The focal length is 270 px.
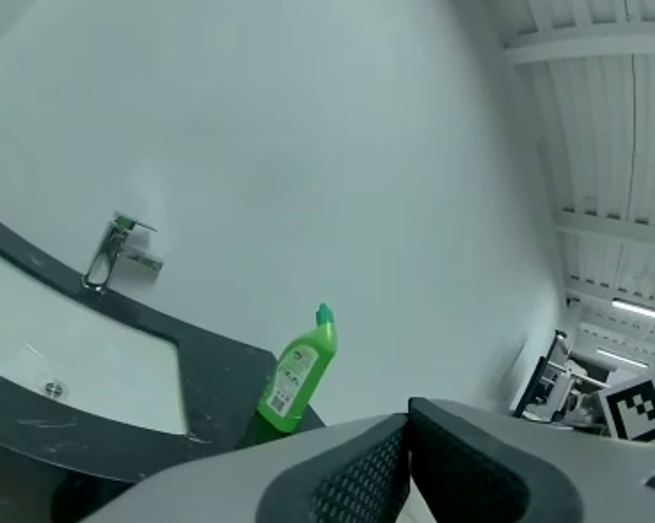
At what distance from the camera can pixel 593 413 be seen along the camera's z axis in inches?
5.89

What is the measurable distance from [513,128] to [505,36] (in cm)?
57.1

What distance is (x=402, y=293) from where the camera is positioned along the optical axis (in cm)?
107.8

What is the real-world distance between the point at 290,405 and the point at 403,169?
2.789 feet

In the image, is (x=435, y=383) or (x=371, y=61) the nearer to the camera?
(x=371, y=61)

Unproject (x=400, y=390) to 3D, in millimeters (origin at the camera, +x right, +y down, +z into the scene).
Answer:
(334, 647, 1213)

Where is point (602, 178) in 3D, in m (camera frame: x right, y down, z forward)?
(2.127, -0.727, 1.376)

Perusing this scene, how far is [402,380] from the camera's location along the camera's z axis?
1.205 meters

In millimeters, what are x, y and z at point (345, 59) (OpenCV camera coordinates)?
(21, -623, 733)

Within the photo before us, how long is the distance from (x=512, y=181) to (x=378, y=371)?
4.595ft

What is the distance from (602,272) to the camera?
2238mm

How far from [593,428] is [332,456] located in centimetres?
26.0

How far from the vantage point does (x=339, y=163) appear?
2.679ft

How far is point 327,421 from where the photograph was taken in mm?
1002

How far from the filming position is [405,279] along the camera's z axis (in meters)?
1.070

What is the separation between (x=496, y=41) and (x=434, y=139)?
0.853 meters

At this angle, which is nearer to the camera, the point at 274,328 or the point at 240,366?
the point at 240,366

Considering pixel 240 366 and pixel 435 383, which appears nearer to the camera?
pixel 240 366

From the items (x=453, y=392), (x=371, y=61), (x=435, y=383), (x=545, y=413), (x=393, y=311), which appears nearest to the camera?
(x=371, y=61)

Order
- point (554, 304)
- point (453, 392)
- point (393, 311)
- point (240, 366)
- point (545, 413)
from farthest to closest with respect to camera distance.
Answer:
point (554, 304) > point (545, 413) > point (453, 392) > point (393, 311) > point (240, 366)

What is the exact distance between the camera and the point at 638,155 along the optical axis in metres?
0.991

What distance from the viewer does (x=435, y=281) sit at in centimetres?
117.7

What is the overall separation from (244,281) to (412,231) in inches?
25.76
